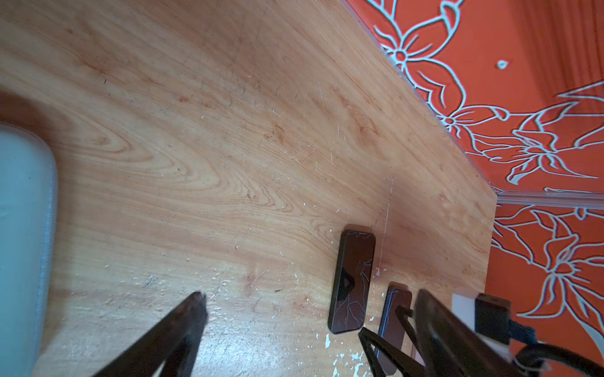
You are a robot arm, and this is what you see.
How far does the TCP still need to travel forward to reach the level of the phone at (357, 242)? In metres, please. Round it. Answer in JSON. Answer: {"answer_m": 0.21}
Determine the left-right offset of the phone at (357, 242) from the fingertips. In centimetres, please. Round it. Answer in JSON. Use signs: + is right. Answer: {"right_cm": 9}
